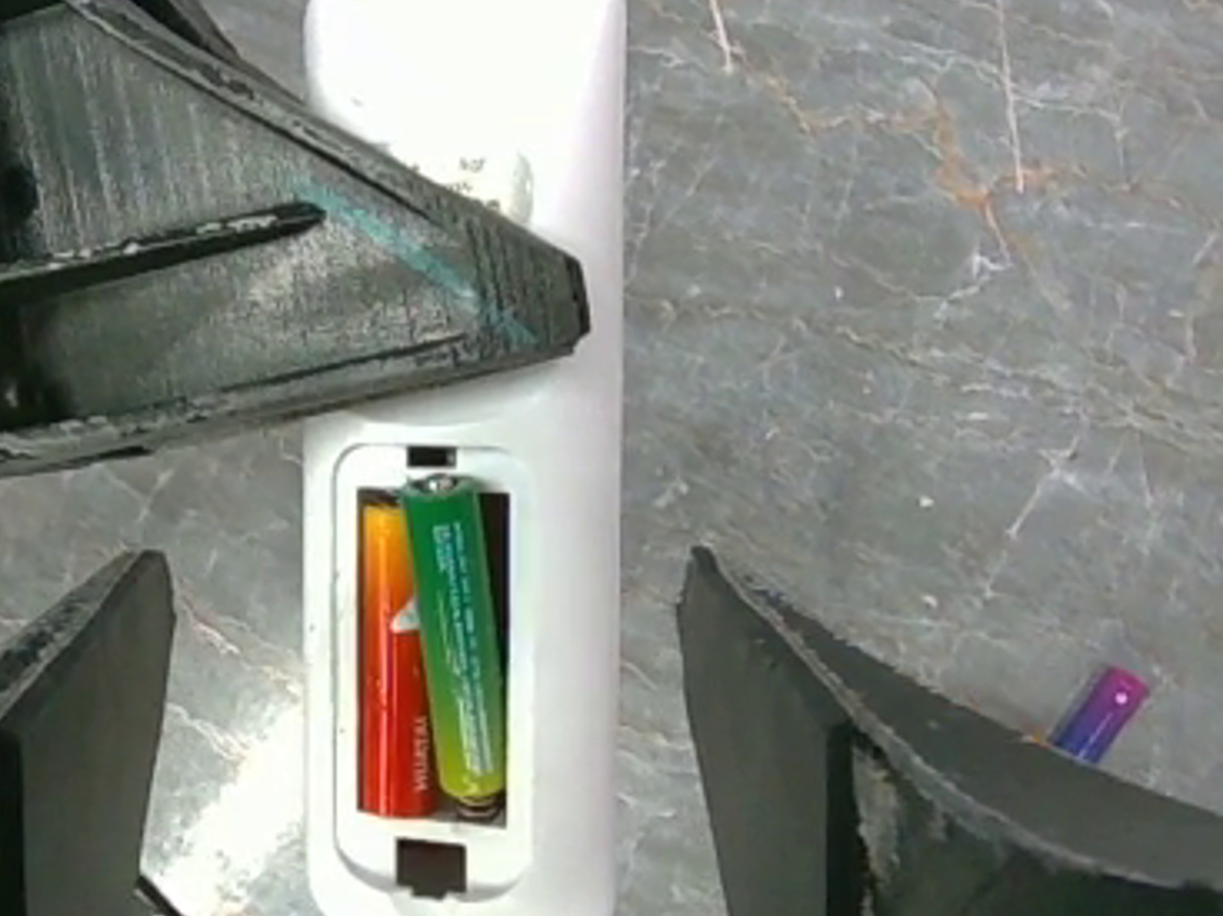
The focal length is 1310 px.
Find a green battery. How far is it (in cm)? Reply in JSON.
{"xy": [458, 641], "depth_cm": 17.1}
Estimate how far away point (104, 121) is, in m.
0.173
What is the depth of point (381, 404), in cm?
17.4
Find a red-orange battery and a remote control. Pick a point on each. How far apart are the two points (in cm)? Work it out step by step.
Red-orange battery: pixel (388, 674), depth: about 17.6 cm
Remote control: pixel (554, 224), depth: about 17.0 cm
Offset across the image: about 6.4 cm
Depth offset = 17.6 - 17.0 = 0.6 cm
Total distance = sqrt(offset across the image^2 + depth offset^2) = sqrt(6.4^2 + 0.6^2) = 6.4 cm
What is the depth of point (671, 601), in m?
0.356
